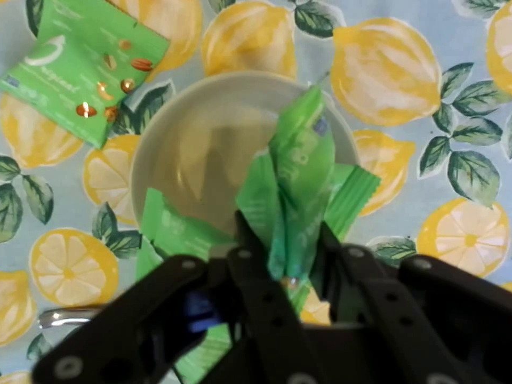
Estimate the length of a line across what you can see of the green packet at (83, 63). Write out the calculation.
Actual size ≈ 7.3 cm
Edges: (38, 35), (129, 92)
Apparent size = √((129 - 38)² + (92 - 35)²) = 107 px
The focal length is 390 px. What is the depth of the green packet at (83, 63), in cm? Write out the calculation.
Depth = focal length · actual size / apparent size = 390 · 7.3 / 107 = 26.6 cm
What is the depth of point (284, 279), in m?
0.144
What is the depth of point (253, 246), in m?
0.133
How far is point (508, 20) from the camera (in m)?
0.270
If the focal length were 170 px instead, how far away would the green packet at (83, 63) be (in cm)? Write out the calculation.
Depth = focal length · actual size / apparent size = 170 · 7.3 / 107 = 11.6 cm
